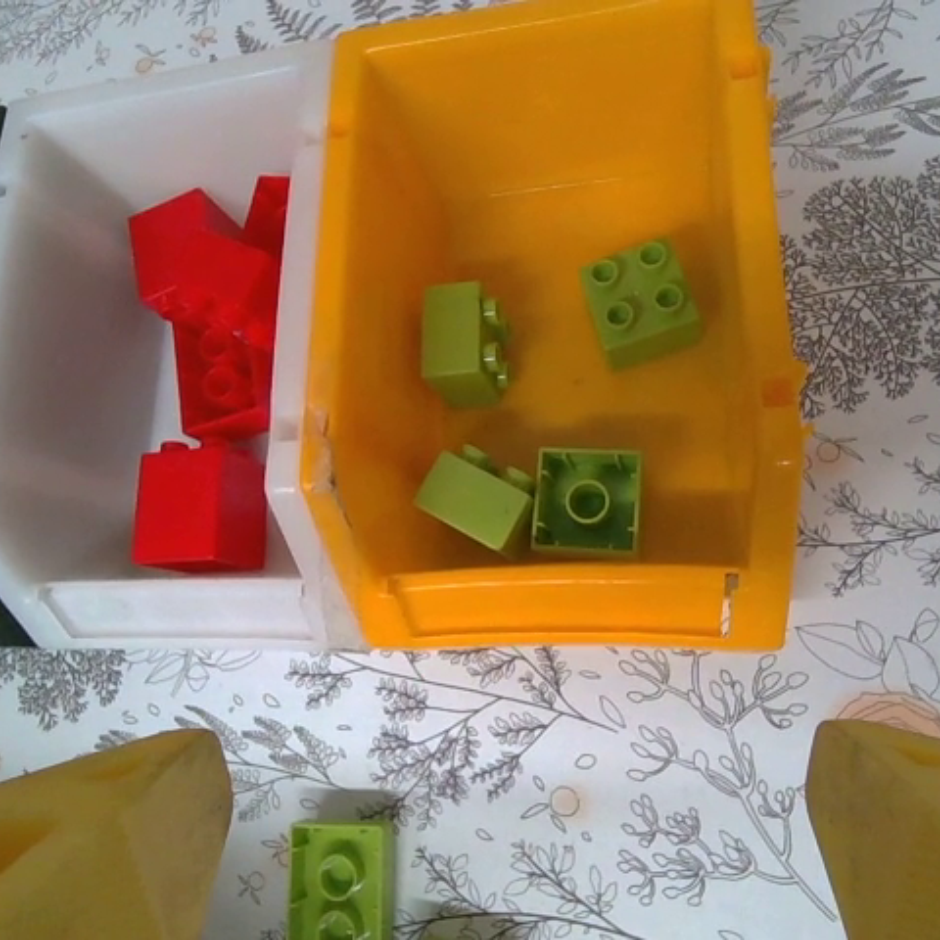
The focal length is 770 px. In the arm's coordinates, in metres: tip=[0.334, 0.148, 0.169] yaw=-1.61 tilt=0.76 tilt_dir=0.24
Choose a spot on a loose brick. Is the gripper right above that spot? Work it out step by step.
Loose brick: pixel (341, 882)
Where the gripper would land: (640, 718)
Error right in the image ≈ -0.095 m
Error up in the image ≈ -0.049 m
Image right, in the arm's axes = (cos(yaw), sin(yaw)) = (cos(-1.61), sin(-1.61)) = (-0.039, -0.999)
Image up, in the arm's axes = (-sin(yaw), cos(yaw)) = (0.999, -0.039)
Move = error right × image right + error up × image up = -0.095 × (-0.039, -0.999) + (-0.049) × (0.999, -0.039) = (-0.045, 0.097) m
Target = tip + move = (0.334, 0.148) + (-0.045, 0.097) = (0.289, 0.245) m
Length of the move = √((-0.045)² + 0.097²) = 0.107 m
Lined up (within 0.02 m)? 0.107 ≥ 0.02, so no
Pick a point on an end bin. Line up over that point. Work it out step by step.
End bin: pixel (749, 294)
Where the gripper would land: (640, 718)
Error right in the image ≈ 0.039 m
Error up in the image ≈ 0.097 m
Image right, in the arm's axes = (cos(yaw), sin(yaw)) = (cos(-1.61), sin(-1.61)) = (-0.039, -0.999)
Image up, in the arm's axes = (-sin(yaw), cos(yaw)) = (0.999, -0.039)
Move = error right × image right + error up × image up = 0.039 × (-0.039, -0.999) + 0.097 × (0.999, -0.039) = (0.095, -0.043) m
Target = tip + move = (0.334, 0.148) + (0.095, -0.043) = (0.429, 0.105) m
Length of the move = √(0.095² + (-0.043)²) = 0.104 m
Lined up before moving (within 0.02 m)? 0.104 ≥ 0.02, so no
